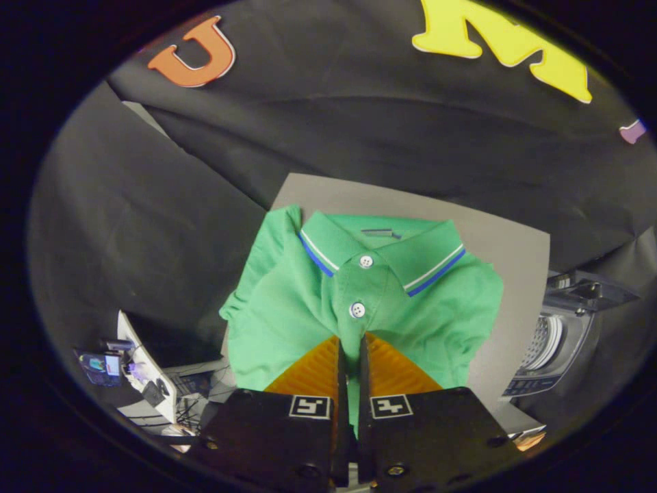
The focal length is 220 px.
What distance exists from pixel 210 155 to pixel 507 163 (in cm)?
114.3

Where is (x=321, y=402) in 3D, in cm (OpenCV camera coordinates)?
(-0.5, 6.7, 6.3)

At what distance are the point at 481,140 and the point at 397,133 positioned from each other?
22.6 cm

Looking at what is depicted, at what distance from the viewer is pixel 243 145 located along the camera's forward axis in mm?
716

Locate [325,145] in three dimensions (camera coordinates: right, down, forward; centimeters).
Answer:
(-1.9, -36.6, 63.2)

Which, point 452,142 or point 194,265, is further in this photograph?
point 194,265

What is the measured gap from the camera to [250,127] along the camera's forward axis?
598 mm

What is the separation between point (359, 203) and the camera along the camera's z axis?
0.247 metres

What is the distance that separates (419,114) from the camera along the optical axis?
0.390 metres

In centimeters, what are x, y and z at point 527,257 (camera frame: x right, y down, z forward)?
(22.2, 1.3, 17.2)

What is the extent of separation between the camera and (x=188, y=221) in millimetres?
894

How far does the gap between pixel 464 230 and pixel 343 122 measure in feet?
1.576

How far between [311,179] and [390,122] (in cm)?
35.7

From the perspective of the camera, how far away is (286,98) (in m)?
0.434

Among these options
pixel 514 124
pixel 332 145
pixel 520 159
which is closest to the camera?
pixel 514 124

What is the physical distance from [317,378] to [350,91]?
1.811 ft

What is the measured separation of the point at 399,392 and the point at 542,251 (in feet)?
0.825

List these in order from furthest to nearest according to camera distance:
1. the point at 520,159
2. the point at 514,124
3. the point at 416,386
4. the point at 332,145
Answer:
1. the point at 332,145
2. the point at 520,159
3. the point at 514,124
4. the point at 416,386

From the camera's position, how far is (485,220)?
198mm

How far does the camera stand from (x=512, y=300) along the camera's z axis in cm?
16.6

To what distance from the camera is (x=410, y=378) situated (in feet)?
0.265

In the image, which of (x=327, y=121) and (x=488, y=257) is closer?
(x=488, y=257)

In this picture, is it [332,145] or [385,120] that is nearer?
[385,120]
